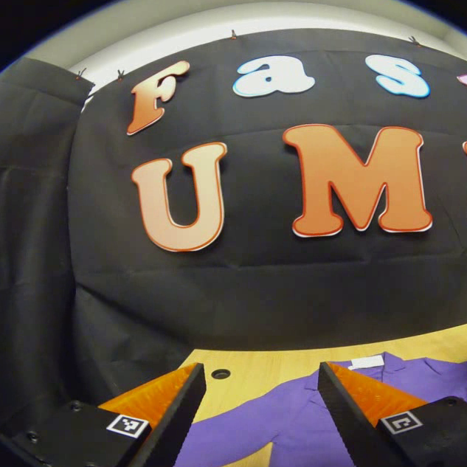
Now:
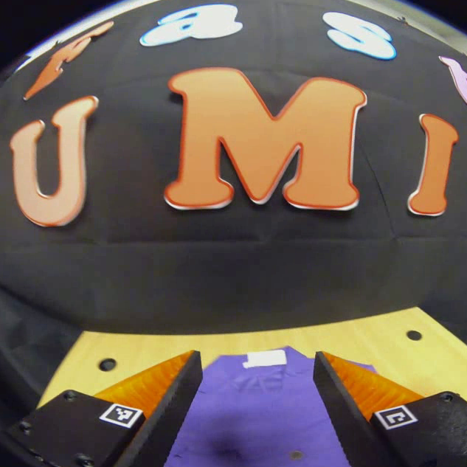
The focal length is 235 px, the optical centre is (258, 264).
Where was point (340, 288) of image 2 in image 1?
[426, 298]
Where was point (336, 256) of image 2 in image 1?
[421, 269]
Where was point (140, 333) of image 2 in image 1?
[252, 348]
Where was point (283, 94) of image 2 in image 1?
[366, 144]
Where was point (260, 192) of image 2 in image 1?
[363, 222]
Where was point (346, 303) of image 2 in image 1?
[431, 313]
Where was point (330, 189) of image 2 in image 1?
[411, 216]
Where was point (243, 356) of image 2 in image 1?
[348, 362]
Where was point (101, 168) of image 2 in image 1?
[235, 204]
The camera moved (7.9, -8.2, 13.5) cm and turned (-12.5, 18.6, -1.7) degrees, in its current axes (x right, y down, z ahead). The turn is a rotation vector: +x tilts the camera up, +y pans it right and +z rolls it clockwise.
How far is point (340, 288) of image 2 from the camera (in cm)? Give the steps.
Match in image 1: (426, 298)
Lens distortion: too large to triangulate
Estimated depth: about 57.2 cm
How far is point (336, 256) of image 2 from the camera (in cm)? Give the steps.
Match in image 1: (421, 269)
Lens distortion: too large to triangulate
Estimated depth: about 51.0 cm
